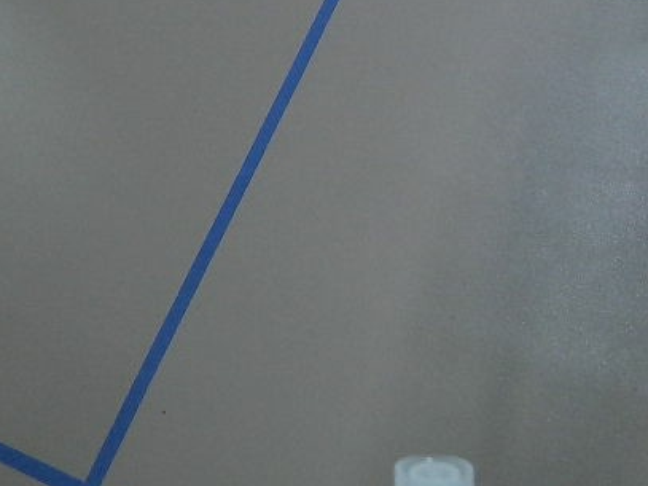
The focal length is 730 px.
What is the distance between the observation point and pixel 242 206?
1.520 feet

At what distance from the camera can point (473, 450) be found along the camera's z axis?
382mm

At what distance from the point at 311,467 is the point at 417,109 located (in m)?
0.226

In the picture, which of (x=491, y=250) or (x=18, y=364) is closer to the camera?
(x=491, y=250)

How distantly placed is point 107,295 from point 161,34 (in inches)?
7.50

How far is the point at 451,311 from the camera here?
0.411m

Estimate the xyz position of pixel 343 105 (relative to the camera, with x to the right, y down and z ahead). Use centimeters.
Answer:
(1.3, -8.8, 47.4)

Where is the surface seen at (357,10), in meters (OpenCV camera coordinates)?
(0.023, -0.156, 0.498)

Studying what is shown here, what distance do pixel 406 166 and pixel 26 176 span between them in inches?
10.07

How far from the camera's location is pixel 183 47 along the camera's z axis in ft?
1.698

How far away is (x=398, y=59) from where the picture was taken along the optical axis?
0.478m

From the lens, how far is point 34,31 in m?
0.551

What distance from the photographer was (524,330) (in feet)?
1.307

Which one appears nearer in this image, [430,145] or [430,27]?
[430,145]

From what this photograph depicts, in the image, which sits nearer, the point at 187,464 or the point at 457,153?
the point at 187,464

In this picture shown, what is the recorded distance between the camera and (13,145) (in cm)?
51.8

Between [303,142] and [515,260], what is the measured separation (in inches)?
6.04

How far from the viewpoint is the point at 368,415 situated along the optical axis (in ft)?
1.313

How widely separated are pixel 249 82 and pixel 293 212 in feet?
0.335

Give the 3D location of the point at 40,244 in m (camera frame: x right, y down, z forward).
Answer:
(-0.181, 0.001, 0.484)

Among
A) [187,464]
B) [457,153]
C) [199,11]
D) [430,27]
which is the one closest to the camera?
[187,464]

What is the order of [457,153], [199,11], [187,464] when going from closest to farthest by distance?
[187,464] < [457,153] < [199,11]

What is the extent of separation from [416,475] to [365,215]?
11.79 inches
